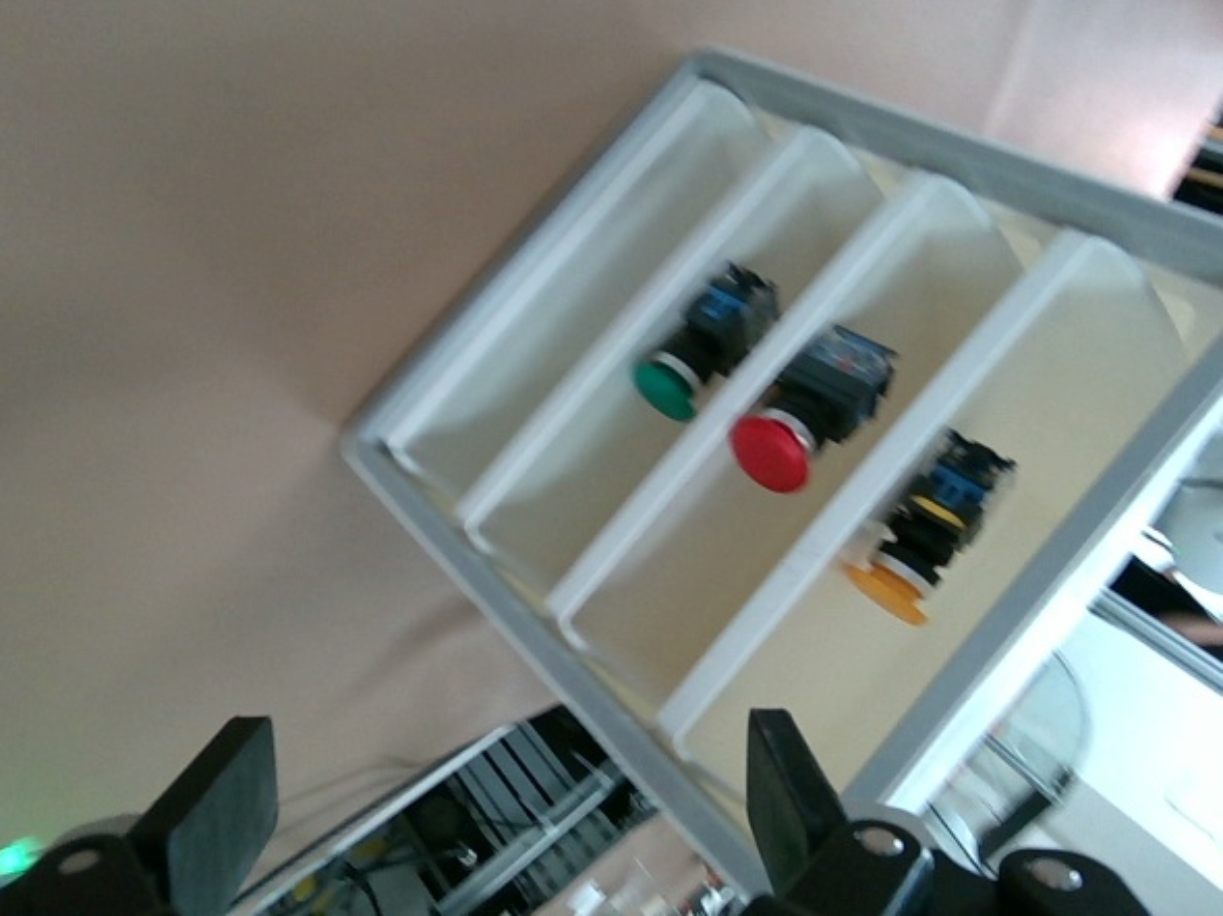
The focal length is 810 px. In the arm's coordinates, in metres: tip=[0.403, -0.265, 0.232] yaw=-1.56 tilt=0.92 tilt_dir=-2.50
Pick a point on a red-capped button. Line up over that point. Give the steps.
Red-capped button: at (770, 450)
Where the gripper would land: (138, 243)
Offset right in the image: about 0.166 m
Offset up in the image: about -0.079 m
Image right, in the arm's axes = (cos(yaw), sin(yaw)) = (cos(-1.56), sin(-1.56)) = (0.011, -1.000)
Image up, in the arm's axes = (-sin(yaw), cos(yaw)) = (1.000, 0.011)
Move = offset right * image right + offset up * image up = 0.166 * (0.011, -1.000) + (-0.079) * (1.000, 0.011) = (-0.077, -0.167) m
Goal = tip + move = (0.403, -0.265) + (-0.077, -0.167) = (0.326, -0.432) m
Distance to move = sqrt((-0.077)^2 + (-0.167)^2) = 0.184 m
Lined up before the move (within 0.02 m)? 0.184 >= 0.02, so no
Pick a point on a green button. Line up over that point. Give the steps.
Green button: at (668, 392)
Where the gripper would land: (138, 243)
Offset right in the image: about 0.175 m
Offset up in the image: about -0.100 m
Image right, in the arm's axes = (cos(yaw), sin(yaw)) = (cos(-1.56), sin(-1.56)) = (0.011, -1.000)
Image up, in the arm's axes = (-sin(yaw), cos(yaw)) = (1.000, 0.011)
Move = offset right * image right + offset up * image up = 0.175 * (0.011, -1.000) + (-0.100) * (1.000, 0.011) = (-0.098, -0.176) m
Goal = tip + move = (0.403, -0.265) + (-0.098, -0.176) = (0.305, -0.441) m
Distance to move = sqrt((-0.098)^2 + (-0.176)^2) = 0.201 m
Lined up before the move (within 0.02 m)? 0.201 >= 0.02, so no
